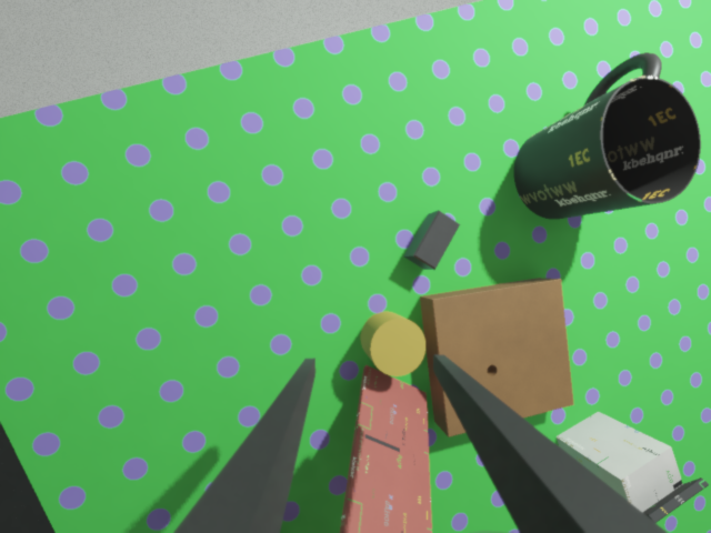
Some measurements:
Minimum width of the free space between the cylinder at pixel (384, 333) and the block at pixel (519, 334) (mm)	13
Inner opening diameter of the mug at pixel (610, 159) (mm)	77
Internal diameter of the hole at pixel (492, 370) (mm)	9
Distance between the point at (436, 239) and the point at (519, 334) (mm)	99
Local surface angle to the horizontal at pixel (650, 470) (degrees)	0
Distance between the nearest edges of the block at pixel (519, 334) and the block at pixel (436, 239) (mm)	20
